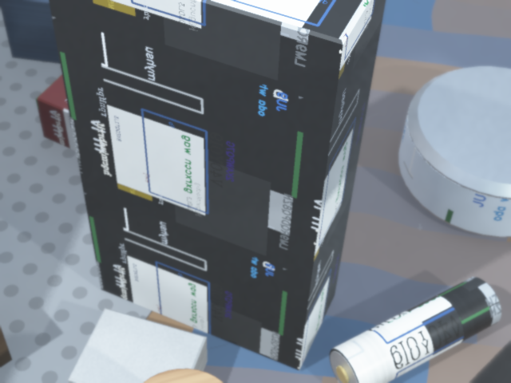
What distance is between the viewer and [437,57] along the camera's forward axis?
0.47 meters

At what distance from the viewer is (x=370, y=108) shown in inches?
17.58

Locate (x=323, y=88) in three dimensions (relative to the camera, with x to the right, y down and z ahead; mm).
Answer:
(18, -28, 232)

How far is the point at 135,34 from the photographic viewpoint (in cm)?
24.9

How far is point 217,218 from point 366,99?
2.53 inches

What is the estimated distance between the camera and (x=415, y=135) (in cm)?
38.8

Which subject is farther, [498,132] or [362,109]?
[498,132]

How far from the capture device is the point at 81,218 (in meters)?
0.39

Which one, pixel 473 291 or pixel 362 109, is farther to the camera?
pixel 473 291

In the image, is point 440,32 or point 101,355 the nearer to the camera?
point 101,355

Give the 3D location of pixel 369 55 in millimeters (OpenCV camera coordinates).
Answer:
(34, -41, 257)

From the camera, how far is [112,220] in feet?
1.06

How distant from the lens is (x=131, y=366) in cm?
32.0

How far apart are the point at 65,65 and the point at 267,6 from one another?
77 mm

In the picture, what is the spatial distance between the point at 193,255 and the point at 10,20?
19.7 centimetres

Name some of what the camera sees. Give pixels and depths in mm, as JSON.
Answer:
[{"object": "battery", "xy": [417, 334], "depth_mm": 333}]

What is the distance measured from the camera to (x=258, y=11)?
8.90 inches
